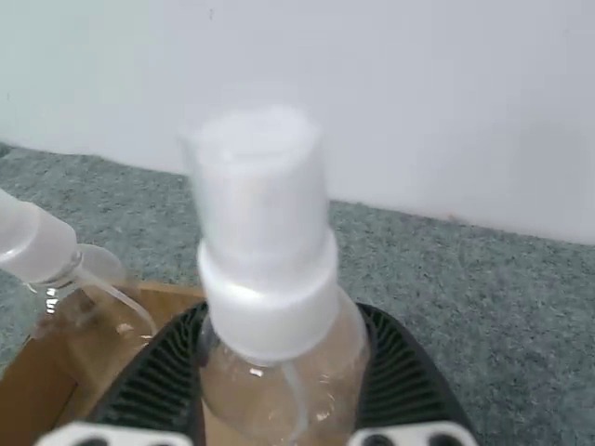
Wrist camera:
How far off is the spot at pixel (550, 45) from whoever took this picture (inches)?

10.7 in

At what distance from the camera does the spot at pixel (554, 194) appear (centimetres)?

34.4 cm

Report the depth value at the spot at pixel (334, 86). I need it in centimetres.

32.2 cm

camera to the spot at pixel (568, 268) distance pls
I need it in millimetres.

330 mm

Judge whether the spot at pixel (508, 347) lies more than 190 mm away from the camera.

yes

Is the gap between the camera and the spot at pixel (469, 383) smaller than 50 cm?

yes

